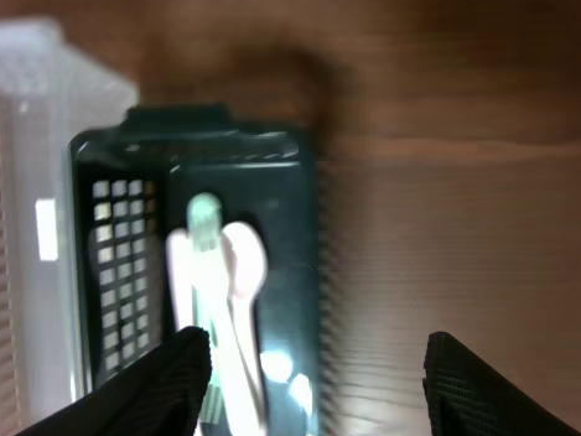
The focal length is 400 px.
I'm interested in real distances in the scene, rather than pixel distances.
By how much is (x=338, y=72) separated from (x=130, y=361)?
22.8cm

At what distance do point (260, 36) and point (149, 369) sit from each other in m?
0.25

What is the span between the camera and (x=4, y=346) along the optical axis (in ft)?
1.01

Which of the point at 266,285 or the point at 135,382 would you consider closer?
the point at 135,382

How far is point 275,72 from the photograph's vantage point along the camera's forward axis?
0.901 ft

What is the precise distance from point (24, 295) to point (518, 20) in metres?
0.40

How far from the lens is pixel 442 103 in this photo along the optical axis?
0.840 ft

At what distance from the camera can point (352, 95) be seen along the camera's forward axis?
0.27 m

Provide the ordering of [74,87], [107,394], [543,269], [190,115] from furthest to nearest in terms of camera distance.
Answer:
[74,87], [543,269], [190,115], [107,394]

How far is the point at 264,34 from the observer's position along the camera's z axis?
27.3 centimetres

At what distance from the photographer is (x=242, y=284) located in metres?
0.28

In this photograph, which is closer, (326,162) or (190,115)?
(190,115)

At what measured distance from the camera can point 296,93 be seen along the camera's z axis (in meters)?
0.27

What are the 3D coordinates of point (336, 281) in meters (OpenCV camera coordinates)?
(0.032, 0.044, 0.280)

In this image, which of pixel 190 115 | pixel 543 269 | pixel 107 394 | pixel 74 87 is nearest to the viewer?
pixel 107 394

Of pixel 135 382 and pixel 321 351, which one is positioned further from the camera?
pixel 321 351

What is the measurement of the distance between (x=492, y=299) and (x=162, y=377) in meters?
0.24

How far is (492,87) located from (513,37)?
0.108 ft

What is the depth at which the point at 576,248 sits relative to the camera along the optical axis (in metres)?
0.25

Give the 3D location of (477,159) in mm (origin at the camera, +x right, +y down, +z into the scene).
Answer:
(123, -39, 255)

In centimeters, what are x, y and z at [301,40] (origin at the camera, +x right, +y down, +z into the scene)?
(0.8, -12.0, 26.9)

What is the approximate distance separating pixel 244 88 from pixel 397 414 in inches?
9.96

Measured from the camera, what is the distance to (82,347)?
8.55 inches
